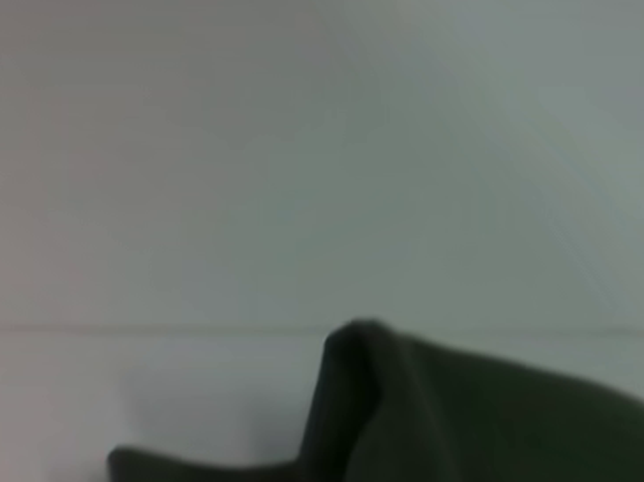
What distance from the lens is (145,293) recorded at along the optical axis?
1.257 feet

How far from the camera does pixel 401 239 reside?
473 millimetres

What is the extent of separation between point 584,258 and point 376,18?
0.923 feet

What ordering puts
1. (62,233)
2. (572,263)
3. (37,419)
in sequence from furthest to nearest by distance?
(572,263), (62,233), (37,419)

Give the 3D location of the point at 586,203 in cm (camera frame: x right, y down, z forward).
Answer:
(14.1, -2.0, 56.7)

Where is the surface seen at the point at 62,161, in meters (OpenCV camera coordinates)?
(-0.104, -0.032, 0.447)

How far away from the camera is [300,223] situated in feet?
1.51

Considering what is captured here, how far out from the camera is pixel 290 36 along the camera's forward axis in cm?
65.2

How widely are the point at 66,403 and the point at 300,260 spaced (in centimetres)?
13.5

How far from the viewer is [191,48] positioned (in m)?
0.59

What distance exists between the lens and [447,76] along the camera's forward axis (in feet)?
2.21

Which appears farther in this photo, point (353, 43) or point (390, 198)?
point (353, 43)

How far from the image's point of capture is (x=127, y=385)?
338 mm

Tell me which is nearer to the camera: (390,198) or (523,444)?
(523,444)

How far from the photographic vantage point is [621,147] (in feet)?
2.17

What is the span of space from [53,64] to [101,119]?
0.05 m

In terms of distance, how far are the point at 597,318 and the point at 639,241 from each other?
0.329ft

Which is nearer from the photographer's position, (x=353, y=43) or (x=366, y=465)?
(x=366, y=465)

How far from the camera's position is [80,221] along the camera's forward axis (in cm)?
41.2

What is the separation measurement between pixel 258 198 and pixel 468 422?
15.4 centimetres

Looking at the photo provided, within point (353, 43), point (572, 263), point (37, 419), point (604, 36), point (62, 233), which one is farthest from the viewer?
point (604, 36)

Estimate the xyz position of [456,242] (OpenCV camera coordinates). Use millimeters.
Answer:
(61, 1, 485)

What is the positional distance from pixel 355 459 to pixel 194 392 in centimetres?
5.8
